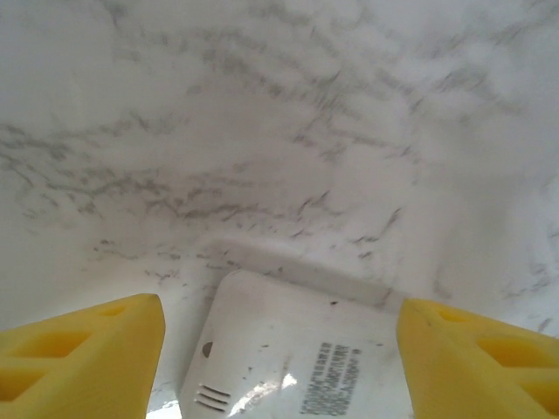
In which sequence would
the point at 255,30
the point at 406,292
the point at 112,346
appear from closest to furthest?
the point at 112,346
the point at 255,30
the point at 406,292

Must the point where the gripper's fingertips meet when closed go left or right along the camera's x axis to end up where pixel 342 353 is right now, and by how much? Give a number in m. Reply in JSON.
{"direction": "right", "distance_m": 0.023}

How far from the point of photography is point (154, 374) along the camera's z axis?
9.0cm

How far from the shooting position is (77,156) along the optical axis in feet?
0.33

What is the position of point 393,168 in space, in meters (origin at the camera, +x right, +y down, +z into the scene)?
(0.051, -0.018, 0.151)

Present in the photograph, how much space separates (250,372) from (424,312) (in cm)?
6.0

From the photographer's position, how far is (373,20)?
5.55 inches

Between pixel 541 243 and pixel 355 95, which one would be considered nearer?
pixel 355 95

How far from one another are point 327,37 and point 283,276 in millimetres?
94

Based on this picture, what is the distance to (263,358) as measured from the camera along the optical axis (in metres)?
0.11

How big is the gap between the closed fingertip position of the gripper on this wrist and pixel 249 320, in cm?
2.4

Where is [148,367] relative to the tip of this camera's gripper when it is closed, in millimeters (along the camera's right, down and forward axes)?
(-34, 11, -9)

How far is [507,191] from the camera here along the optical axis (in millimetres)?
188

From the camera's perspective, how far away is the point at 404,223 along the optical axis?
0.16 meters

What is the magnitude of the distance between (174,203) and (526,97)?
0.653 feet

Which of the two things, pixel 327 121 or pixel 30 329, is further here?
pixel 327 121

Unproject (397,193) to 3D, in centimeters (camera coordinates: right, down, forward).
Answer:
(5.4, -0.7, 15.3)

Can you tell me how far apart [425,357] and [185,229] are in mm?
79

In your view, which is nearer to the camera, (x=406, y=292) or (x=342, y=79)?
(x=342, y=79)

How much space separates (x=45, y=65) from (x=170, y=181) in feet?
0.15

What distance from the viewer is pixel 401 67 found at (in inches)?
5.87

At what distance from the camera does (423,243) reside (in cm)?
16.2

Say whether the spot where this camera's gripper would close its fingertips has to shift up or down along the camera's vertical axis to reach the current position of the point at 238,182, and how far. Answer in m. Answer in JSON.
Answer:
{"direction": "up", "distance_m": 0.039}

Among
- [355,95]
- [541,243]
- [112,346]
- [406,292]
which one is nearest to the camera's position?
[112,346]

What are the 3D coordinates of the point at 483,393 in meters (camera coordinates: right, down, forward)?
(0.034, 0.031, 0.057)

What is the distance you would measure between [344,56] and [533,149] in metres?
0.14

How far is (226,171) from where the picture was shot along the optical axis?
0.390ft
